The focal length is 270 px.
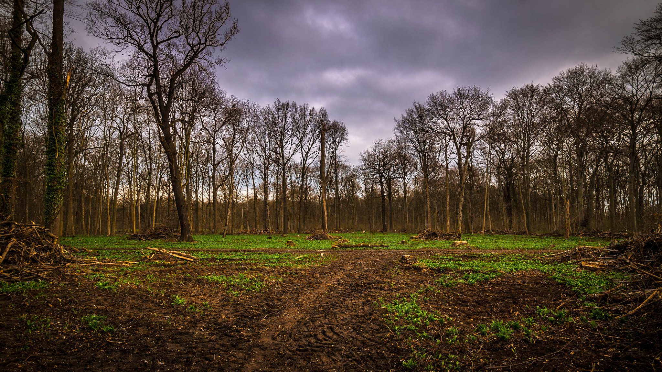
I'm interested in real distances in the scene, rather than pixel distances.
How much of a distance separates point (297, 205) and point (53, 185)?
38726 mm

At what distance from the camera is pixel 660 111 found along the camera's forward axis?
1773 centimetres

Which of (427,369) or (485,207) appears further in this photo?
(485,207)

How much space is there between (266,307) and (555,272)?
7464mm

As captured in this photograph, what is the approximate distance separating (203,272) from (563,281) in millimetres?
9172

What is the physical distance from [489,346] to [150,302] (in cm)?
612

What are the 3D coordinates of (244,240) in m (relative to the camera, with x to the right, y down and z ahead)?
(-7.41, 4.62, 22.72)

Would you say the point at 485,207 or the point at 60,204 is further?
the point at 485,207

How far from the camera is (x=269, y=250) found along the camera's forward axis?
47.8 ft

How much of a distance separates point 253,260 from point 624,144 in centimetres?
3057

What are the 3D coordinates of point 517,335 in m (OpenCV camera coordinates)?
(2.78, 2.23, 3.97)

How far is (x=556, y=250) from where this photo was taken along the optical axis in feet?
41.8

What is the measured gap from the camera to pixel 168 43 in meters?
17.9

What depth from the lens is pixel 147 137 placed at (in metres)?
30.0

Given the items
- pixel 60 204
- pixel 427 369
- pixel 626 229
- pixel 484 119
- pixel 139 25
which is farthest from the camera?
pixel 484 119

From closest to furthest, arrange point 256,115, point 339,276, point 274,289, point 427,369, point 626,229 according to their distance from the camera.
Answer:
point 427,369
point 274,289
point 339,276
point 626,229
point 256,115

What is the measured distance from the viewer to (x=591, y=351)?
3344 millimetres

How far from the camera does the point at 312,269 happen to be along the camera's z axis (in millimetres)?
9305

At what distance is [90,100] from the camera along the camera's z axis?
22.5 m

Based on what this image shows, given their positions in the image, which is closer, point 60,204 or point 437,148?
point 60,204

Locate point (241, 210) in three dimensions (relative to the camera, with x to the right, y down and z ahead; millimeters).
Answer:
(-14772, 4102, 44125)

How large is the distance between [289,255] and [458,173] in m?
26.3

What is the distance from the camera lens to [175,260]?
380 inches
